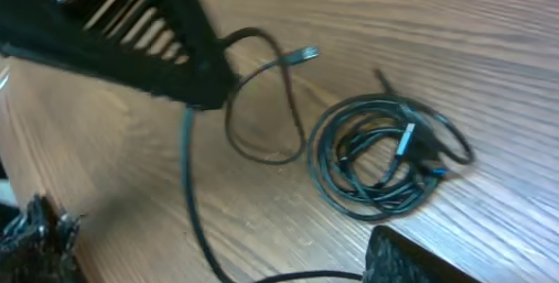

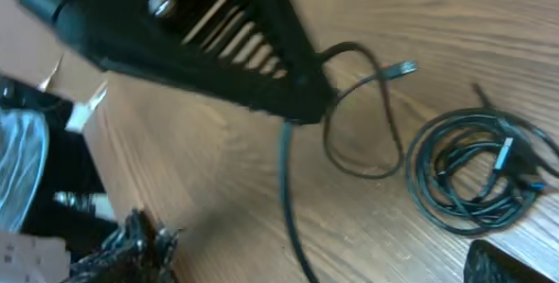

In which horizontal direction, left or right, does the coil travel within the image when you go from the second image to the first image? Left.
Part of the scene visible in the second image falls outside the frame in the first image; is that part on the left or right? Left.
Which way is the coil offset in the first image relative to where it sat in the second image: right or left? Left.
